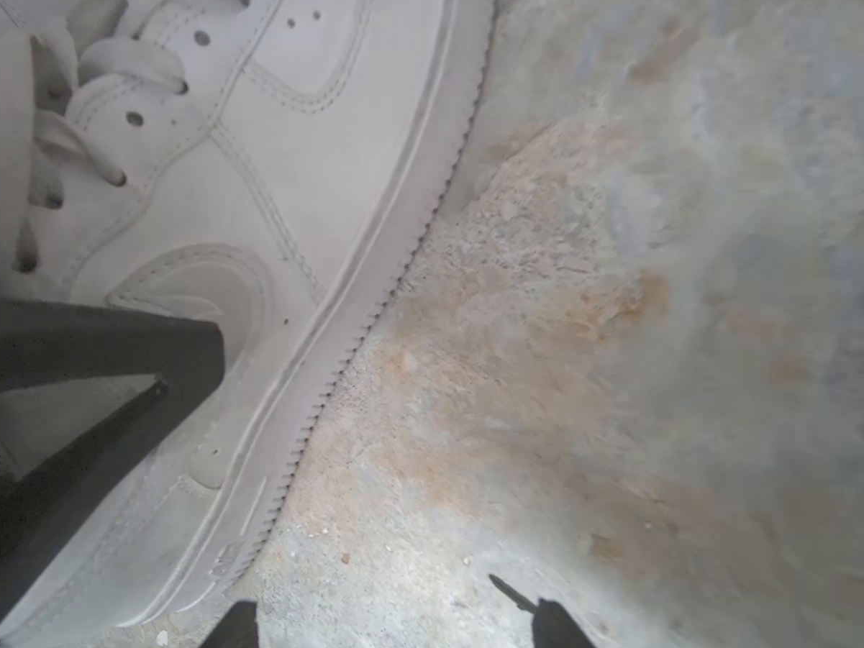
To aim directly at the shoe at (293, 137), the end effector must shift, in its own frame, up.
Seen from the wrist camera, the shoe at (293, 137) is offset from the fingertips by 3.1 centimetres left.
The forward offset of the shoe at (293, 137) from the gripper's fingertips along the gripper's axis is 9.0 centimetres.
